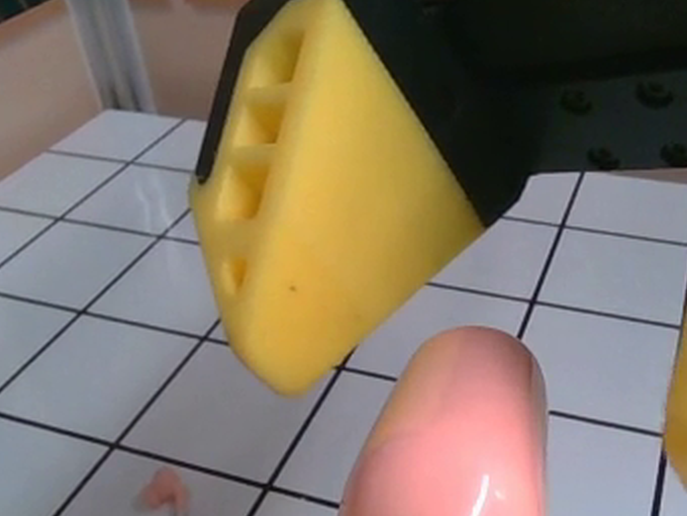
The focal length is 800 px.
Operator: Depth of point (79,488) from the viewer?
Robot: About 445 mm.
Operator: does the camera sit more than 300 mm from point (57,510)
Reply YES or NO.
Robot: YES.
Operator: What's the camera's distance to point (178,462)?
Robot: About 452 mm.
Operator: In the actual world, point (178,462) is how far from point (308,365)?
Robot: About 348 mm.
